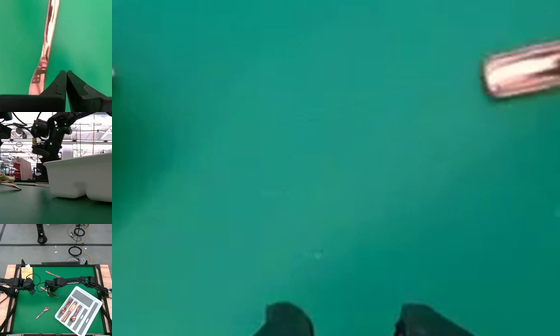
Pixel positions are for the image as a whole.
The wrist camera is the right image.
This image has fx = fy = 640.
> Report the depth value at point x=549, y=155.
About 0.215 m.
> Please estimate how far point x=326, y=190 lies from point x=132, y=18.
I'd say 0.094 m.
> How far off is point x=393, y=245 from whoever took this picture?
Looks like 0.213 m.
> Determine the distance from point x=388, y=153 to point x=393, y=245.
My estimate is 0.031 m.
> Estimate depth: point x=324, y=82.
Maybe 0.223 m.
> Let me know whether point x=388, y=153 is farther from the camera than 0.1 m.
Yes
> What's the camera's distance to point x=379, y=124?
Somewhere near 0.219 m.
